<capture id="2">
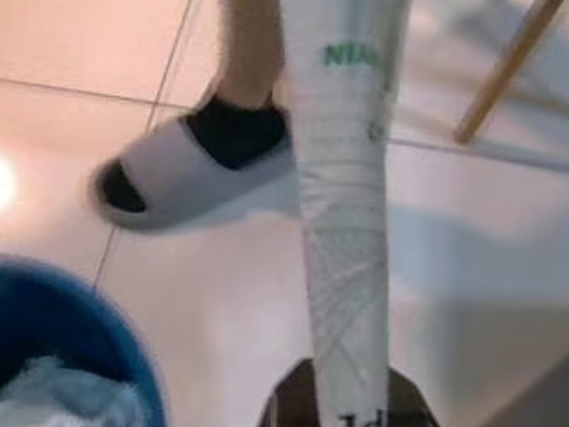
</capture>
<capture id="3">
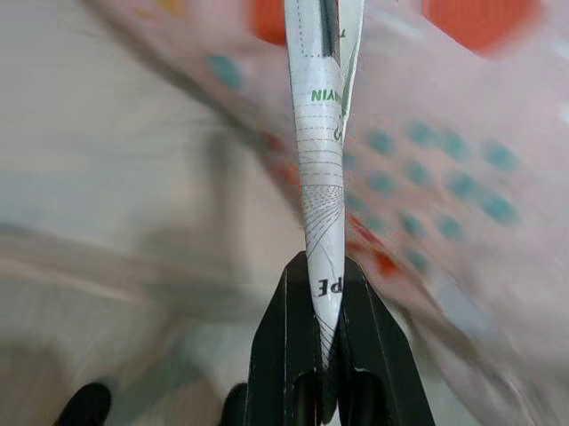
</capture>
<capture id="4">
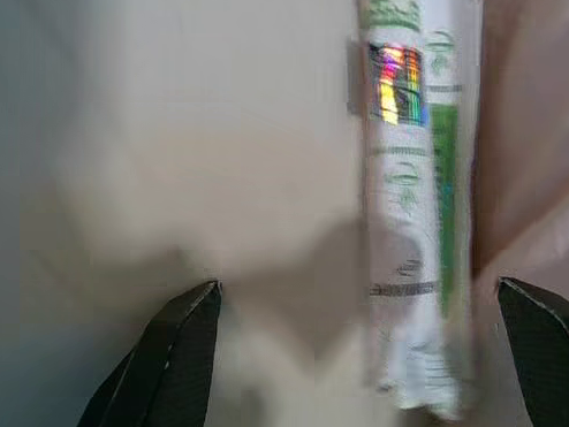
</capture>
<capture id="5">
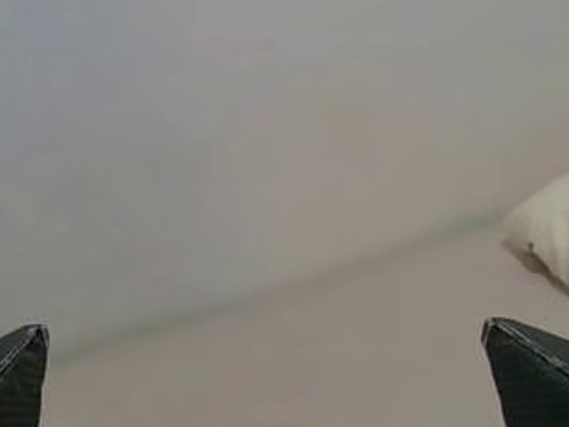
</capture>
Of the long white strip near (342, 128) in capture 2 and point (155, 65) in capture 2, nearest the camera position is the long white strip near (342, 128) in capture 2.
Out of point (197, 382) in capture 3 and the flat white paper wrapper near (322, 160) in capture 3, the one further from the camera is point (197, 382) in capture 3.
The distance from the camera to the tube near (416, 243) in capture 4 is 14.5cm.
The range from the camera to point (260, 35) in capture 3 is 24.0cm.
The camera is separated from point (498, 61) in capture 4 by 17.8cm.
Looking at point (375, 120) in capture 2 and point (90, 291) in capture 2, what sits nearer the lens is point (375, 120) in capture 2.
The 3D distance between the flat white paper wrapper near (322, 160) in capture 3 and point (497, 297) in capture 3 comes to 19.2cm.
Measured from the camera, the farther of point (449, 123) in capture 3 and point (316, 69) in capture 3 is point (449, 123) in capture 3.
